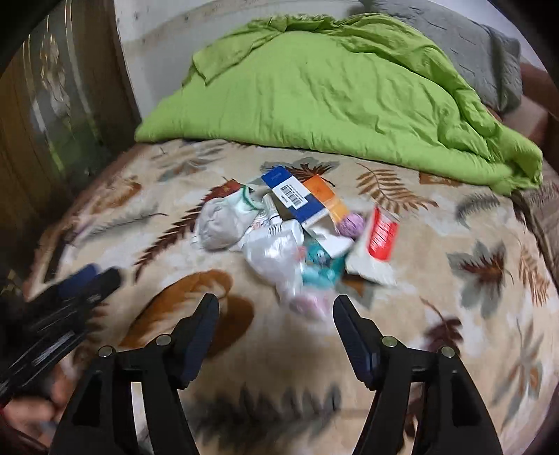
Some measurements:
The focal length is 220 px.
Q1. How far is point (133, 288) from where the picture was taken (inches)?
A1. 9.2 in

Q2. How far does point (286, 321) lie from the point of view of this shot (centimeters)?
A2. 20.3 cm

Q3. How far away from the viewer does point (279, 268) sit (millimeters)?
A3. 188 mm

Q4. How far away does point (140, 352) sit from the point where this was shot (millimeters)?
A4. 63 mm

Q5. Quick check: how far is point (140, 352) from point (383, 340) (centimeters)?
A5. 9.8 cm

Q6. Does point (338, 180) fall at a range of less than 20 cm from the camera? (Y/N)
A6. N

